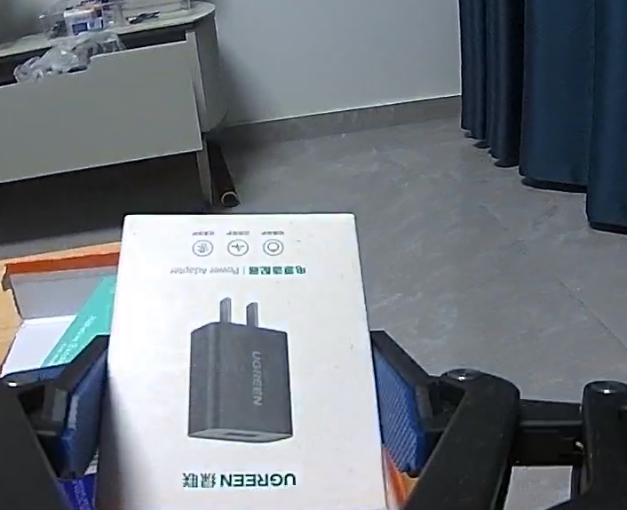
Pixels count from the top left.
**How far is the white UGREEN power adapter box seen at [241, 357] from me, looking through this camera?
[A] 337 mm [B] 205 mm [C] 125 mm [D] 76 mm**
[C]

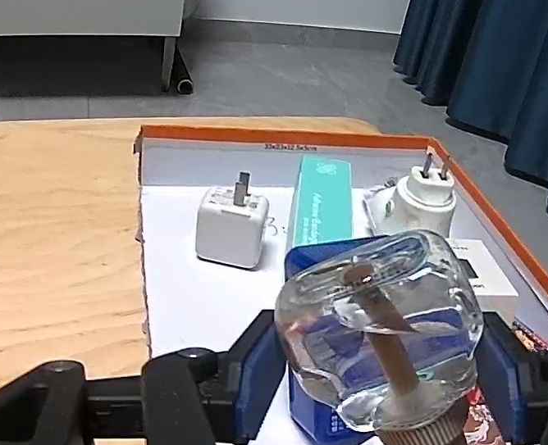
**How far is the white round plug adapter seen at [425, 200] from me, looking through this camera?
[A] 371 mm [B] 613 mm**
[A]

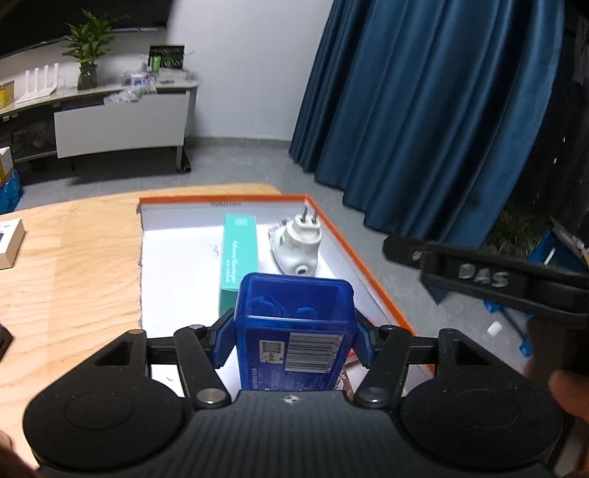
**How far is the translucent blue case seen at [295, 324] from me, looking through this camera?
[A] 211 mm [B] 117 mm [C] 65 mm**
[B]

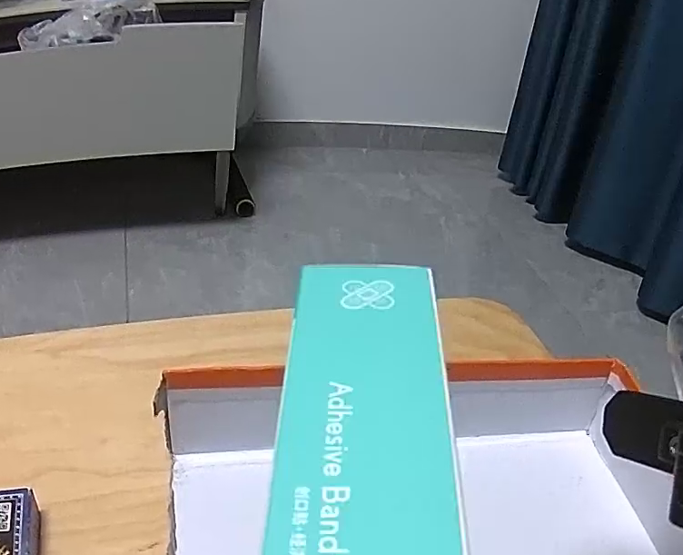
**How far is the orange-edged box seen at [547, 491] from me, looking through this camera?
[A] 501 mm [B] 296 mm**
[B]

